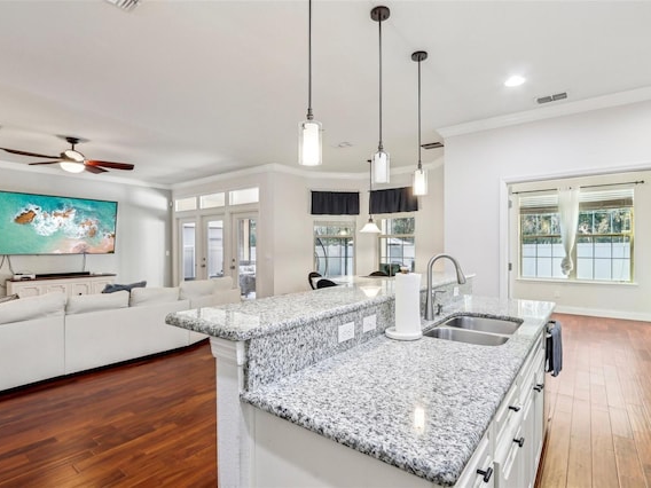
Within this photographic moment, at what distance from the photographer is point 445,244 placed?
4.32 m

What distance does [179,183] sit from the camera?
329 inches

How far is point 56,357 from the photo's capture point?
135 inches

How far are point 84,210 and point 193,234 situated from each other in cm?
209

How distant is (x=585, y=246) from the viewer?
627cm

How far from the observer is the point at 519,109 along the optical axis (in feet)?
11.9

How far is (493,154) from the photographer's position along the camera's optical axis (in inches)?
155

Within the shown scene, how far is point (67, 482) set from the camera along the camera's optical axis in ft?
6.64

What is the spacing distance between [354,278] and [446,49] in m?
1.99

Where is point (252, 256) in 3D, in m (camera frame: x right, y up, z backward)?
(-1.42, -0.24, -6.93)

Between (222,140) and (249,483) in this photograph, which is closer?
(249,483)

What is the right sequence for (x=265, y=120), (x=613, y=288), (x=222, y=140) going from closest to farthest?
1. (x=265, y=120)
2. (x=222, y=140)
3. (x=613, y=288)

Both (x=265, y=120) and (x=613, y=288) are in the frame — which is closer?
(x=265, y=120)

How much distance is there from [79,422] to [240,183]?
16.3 feet

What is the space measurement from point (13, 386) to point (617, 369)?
592 centimetres

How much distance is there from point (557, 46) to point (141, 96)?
368 centimetres

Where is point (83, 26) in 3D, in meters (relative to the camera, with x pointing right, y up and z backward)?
(-1.63, 1.46, -2.42)

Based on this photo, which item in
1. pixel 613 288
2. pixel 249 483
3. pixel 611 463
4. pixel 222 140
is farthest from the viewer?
pixel 613 288

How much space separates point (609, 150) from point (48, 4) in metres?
4.61

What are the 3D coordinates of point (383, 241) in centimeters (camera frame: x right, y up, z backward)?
(120, 6, -716)

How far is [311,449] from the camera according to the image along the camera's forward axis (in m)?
1.00

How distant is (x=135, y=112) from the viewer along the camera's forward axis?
3949 millimetres

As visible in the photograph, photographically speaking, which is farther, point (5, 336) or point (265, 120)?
point (265, 120)
